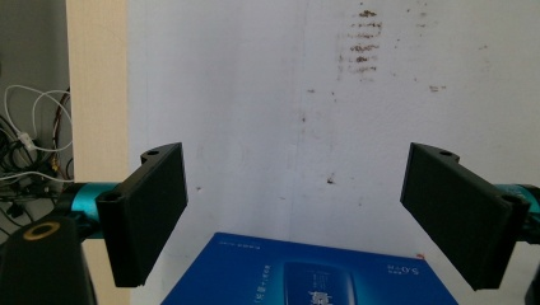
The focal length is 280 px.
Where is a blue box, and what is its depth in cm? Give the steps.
Position in the image: (248, 270)
Opposite edges: (189, 268), (429, 268)
Size in the image = 429 - 189 = 240 px
Real size ≈ 25.0 cm
Distance from the camera = focal length * real size / size in the image = 280 * 25.0 / 240 = 29.2 cm
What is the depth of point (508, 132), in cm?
28.0
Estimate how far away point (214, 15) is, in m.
0.298
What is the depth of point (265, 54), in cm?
29.7
